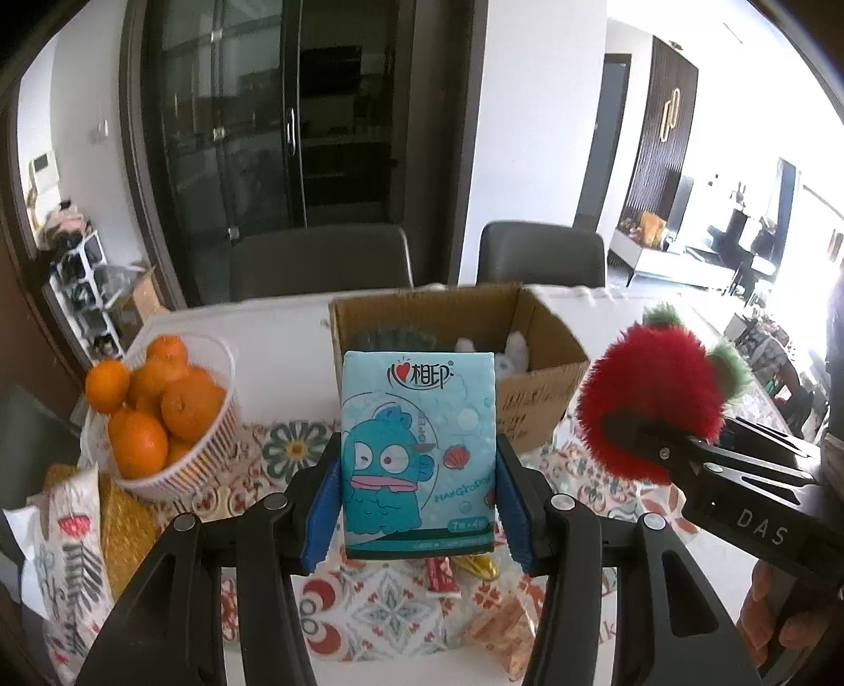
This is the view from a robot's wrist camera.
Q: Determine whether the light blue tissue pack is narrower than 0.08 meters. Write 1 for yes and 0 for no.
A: 1
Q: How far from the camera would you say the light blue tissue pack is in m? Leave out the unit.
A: 0.097
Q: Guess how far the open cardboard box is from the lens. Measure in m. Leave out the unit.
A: 0.272
